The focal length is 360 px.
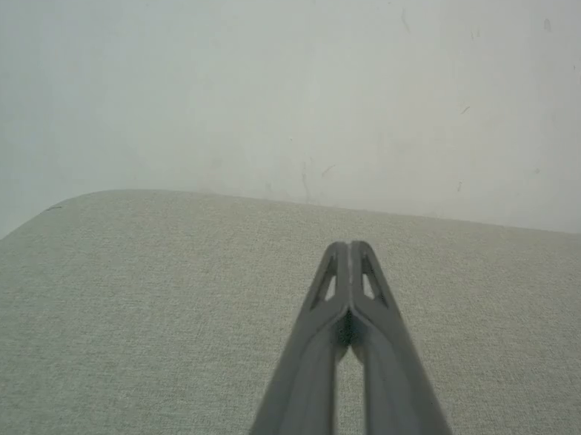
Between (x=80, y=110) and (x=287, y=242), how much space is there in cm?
42.8

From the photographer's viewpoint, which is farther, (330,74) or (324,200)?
(324,200)

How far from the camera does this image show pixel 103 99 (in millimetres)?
590

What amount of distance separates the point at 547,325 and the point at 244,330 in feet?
0.789

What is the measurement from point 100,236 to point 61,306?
102 millimetres

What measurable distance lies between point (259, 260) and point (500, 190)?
0.458 metres

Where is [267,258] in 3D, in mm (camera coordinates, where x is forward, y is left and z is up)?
(350, 21, -38)

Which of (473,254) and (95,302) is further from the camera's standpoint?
(473,254)

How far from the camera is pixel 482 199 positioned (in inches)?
23.31

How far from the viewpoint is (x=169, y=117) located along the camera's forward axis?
23.32 inches

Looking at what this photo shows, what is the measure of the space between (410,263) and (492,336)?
103 mm

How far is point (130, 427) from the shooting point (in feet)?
0.722

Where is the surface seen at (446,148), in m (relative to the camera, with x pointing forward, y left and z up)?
(0.554, -0.248, 0.111)

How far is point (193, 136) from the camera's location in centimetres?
60.3

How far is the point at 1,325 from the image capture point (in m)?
0.293

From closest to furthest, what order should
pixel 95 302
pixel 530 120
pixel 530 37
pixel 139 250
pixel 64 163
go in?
pixel 95 302, pixel 139 250, pixel 530 37, pixel 530 120, pixel 64 163

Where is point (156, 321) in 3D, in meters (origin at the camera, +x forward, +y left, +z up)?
(0.285, 0.093, -0.074)

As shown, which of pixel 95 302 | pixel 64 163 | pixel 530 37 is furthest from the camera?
pixel 64 163

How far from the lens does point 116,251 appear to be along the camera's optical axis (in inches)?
14.52

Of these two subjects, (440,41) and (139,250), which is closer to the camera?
(139,250)

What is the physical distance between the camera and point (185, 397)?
0.763 ft

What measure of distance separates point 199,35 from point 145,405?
464mm

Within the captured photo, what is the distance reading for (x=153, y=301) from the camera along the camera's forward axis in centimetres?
30.3
